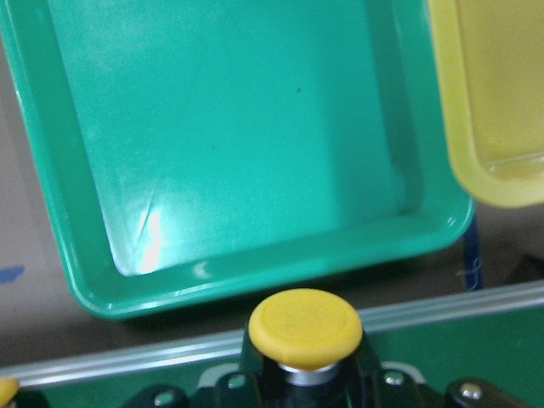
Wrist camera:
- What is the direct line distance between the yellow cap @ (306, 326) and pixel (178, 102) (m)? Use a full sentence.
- The 3D distance between the yellow cap @ (306, 326) and pixel (178, 102) comes to 0.174 m.
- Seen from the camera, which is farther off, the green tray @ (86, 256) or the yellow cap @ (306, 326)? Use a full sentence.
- Between the green tray @ (86, 256) and the yellow cap @ (306, 326), the object deeper in the scene is the green tray.
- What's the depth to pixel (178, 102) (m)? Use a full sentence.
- From the viewpoint of this photo, pixel (178, 102) is 0.252 m away.
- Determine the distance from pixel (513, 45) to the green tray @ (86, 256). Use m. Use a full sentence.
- From pixel (513, 45) to the green tray @ (86, 256) it is 0.295 m.
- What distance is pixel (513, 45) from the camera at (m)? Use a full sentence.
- The camera is separated from pixel (513, 45) by 0.240 m.
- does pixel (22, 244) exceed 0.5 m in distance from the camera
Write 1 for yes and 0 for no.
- 0
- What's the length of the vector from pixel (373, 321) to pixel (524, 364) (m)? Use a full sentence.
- The segment joining pixel (373, 321) and pixel (524, 364) has a length of 0.075 m.
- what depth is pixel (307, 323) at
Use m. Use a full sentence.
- Pixel (307, 323) has a depth from the camera of 0.138 m.
